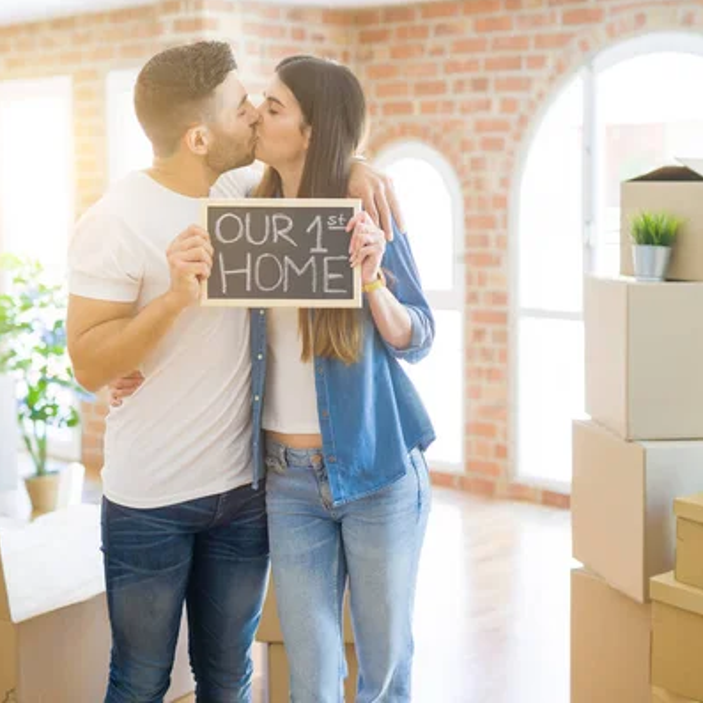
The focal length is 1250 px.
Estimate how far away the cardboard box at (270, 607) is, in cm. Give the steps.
Edge pixels: (256, 632), (353, 632)
Real size ≈ 23.3 cm
Size in the image = 353 − 256 = 97 px
Distance = focal length × real size ÷ size in the image = 1250 × 23.3 ÷ 97 = 300.3 cm
